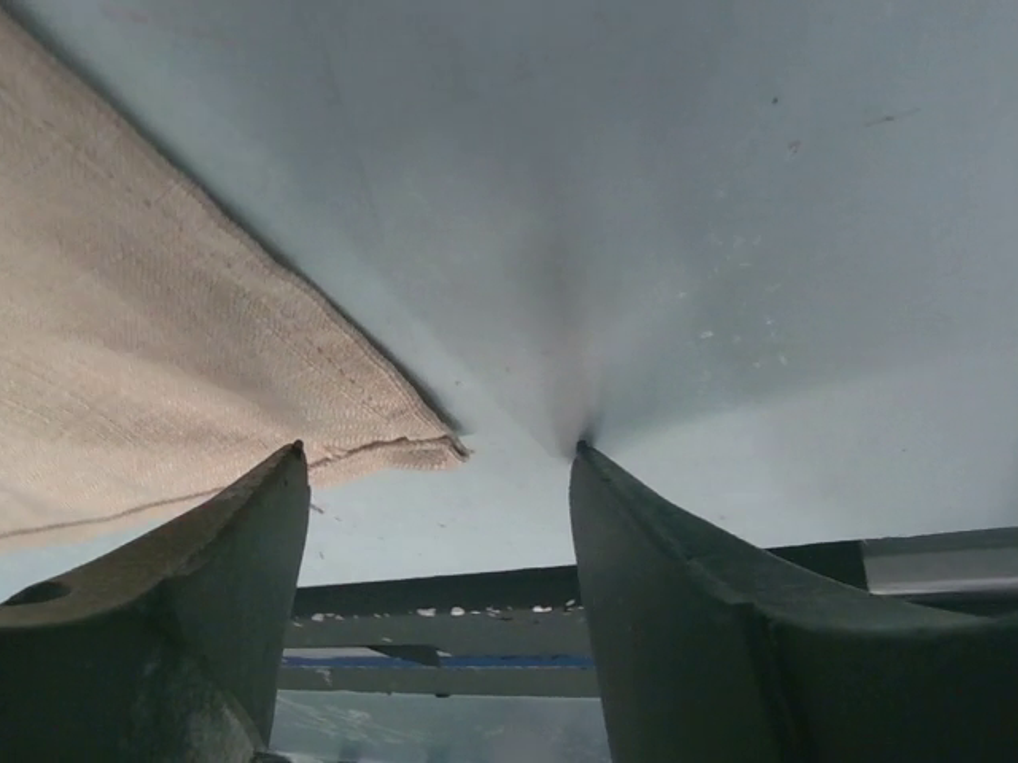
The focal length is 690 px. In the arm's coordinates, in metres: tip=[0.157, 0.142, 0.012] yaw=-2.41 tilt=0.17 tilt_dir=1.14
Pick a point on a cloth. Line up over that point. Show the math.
Cloth: pixel (54, 353)
Going straight down, the gripper lands at: (442, 443)
Gap right in the picture ≈ -0.082 m
Gap up in the picture ≈ 0.018 m
Picture right, in the arm's axes = (cos(yaw), sin(yaw)) = (cos(-2.41), sin(-2.41)) = (-0.744, -0.668)
Picture up, in the arm's axes = (-sin(yaw), cos(yaw)) = (0.668, -0.744)
Move = gap right · picture right + gap up · picture up = -0.082 · (-0.744, -0.668) + 0.018 · (0.668, -0.744) = (0.073, 0.041) m
Goal = tip + move = (0.157, 0.142) + (0.073, 0.041) = (0.230, 0.183) m
Distance to move = √(0.073² + 0.041²) = 0.084 m
Lined up already (within 0.02 m)? 0.084 ≥ 0.02, so no
